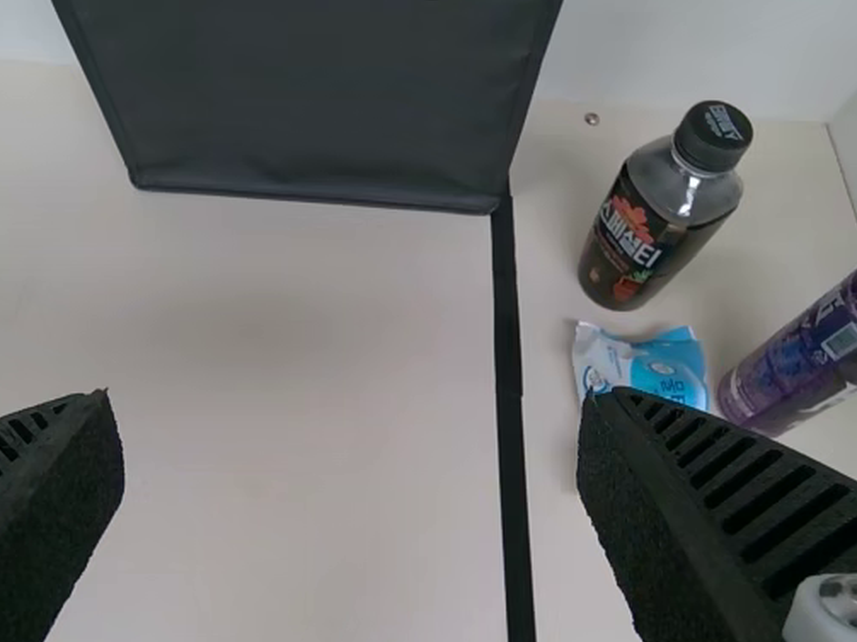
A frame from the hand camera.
In which direction, left or right, would the bottle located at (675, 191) need to slide to be horizontally centred in this wrist-camera image?
Left
At a 15 cm opening, is the bottle narrow enough for the gripper fingers? Yes or no?
Yes
in the picture, is the wet wipes pack down or up relative to the bottle?
Down
Horizontal centring check: should the wet wipes pack move left or right, with the camera held still?
Left
